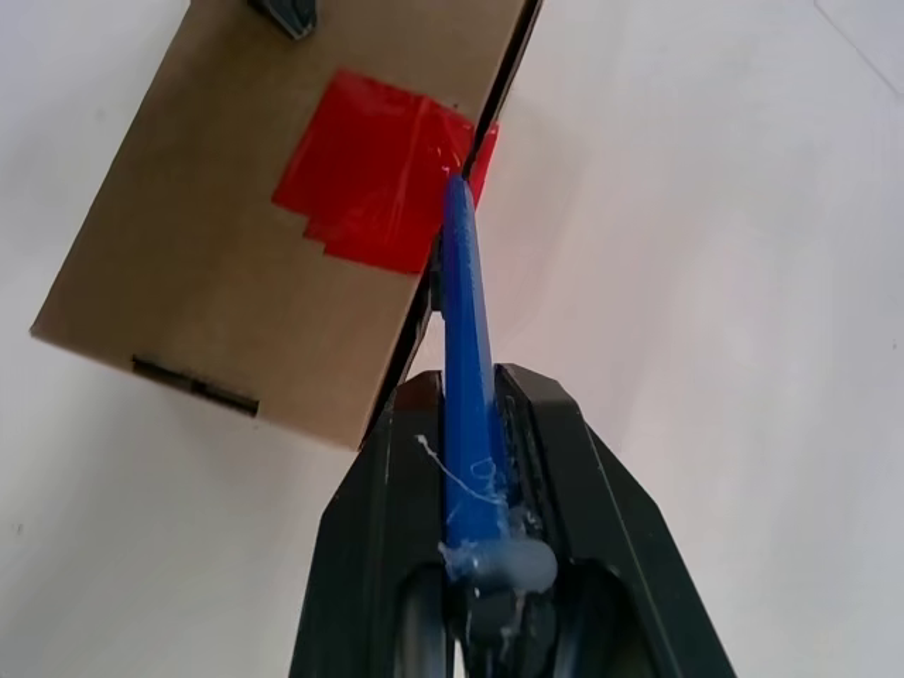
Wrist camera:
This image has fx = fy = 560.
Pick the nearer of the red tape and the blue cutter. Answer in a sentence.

That would be the blue cutter.

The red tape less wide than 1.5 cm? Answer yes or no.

No.

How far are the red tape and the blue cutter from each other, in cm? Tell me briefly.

roughly 7.3 cm

